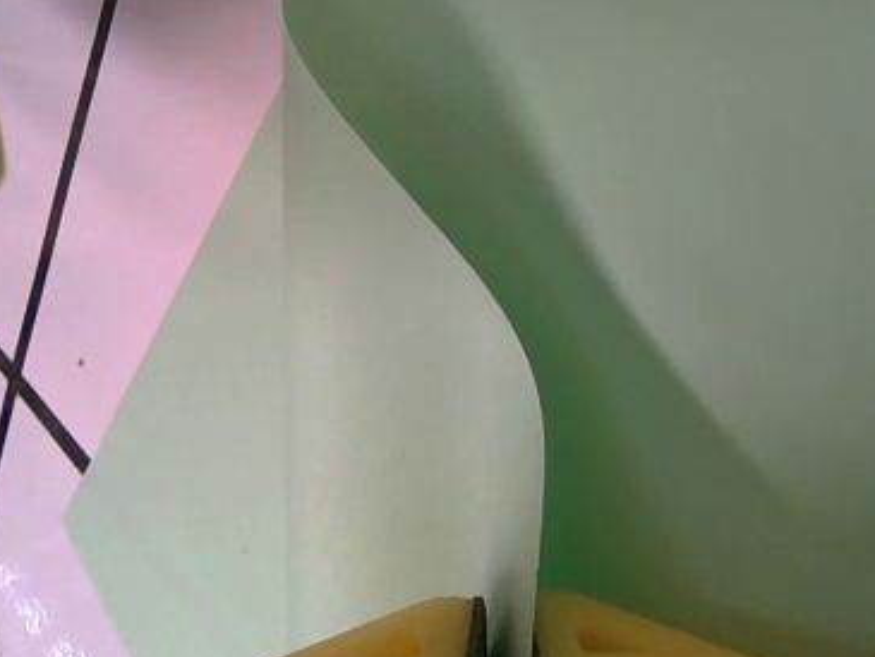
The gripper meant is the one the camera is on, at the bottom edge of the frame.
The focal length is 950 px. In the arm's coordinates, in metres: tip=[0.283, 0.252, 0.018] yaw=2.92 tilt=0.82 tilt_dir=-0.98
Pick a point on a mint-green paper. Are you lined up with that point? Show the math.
Mint-green paper: pixel (799, 51)
Going straight down, the gripper lands at: (502, 645)
Error right in the image ≈ 0.030 m
Error up in the image ≈ 0.054 m
Image right, in the arm's axes = (cos(yaw), sin(yaw)) = (cos(2.92), sin(2.92)) = (-0.976, 0.220)
Image up, in the arm's axes = (-sin(yaw), cos(yaw)) = (-0.220, -0.976)
Move = error right × image right + error up × image up = 0.030 × (-0.976, 0.220) + 0.054 × (-0.220, -0.976) = (-0.041, -0.046) m
Target = tip + move = (0.283, 0.252) + (-0.041, -0.046) = (0.242, 0.206) m
Distance to move = √((-0.041)² + (-0.046)²) = 0.062 m
Lined up (within 0.02 m)? 0.062 ≥ 0.02, so no
